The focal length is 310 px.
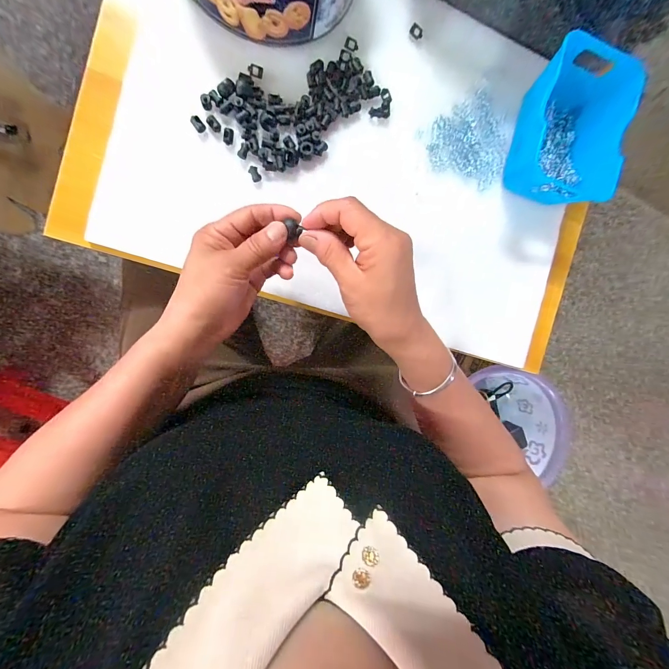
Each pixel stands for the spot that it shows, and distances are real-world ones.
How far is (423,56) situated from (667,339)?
125.2 cm

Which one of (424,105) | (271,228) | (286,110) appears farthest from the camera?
(424,105)

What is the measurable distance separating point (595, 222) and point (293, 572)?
132.4cm

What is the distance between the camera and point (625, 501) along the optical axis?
110.3 centimetres

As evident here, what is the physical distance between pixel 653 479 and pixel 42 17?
2221mm

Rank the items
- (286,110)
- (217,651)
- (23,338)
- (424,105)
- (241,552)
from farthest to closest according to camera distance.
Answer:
(23,338) > (424,105) > (286,110) > (241,552) > (217,651)

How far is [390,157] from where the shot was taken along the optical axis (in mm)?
356

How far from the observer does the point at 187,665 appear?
123mm

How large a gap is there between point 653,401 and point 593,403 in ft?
0.817

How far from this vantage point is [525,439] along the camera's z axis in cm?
71.4

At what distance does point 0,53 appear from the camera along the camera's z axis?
0.714m

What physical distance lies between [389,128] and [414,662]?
0.434 meters

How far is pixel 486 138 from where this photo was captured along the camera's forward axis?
36.6 cm

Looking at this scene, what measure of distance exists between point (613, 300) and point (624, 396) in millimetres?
307

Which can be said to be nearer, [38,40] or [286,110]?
[286,110]

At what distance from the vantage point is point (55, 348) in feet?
2.573

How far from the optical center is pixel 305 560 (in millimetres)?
162

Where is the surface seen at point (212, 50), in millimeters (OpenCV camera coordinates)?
(-119, -277, 302)

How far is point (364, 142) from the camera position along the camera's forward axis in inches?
13.74

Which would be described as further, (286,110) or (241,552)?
(286,110)

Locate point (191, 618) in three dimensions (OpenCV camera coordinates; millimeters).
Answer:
(-63, 125, 137)

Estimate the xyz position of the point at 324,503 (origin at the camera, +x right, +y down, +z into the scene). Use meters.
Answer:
(-0.006, 0.104, 0.191)

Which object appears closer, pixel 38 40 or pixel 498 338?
pixel 498 338
